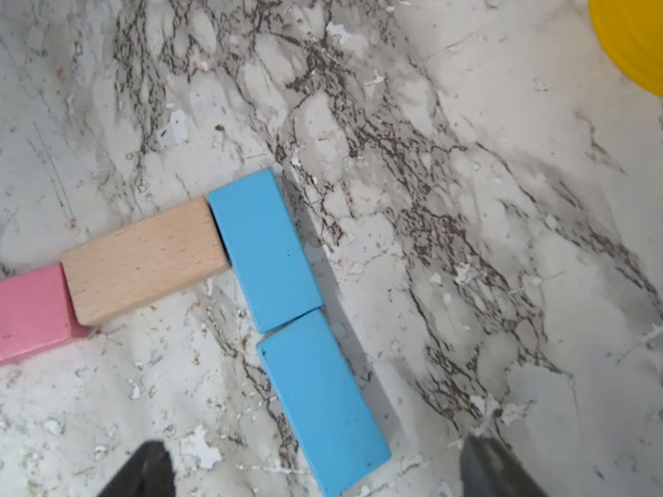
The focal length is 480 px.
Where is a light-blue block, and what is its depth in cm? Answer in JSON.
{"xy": [343, 444], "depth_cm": 17.9}
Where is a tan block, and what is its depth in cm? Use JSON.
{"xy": [161, 252], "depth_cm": 19.3}
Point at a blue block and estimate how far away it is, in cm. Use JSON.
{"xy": [257, 232], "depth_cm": 19.8}
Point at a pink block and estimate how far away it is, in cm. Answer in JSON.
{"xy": [3, 321], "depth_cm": 18.4}
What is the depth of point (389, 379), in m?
0.20
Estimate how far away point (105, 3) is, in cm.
23.4
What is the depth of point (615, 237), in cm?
21.6
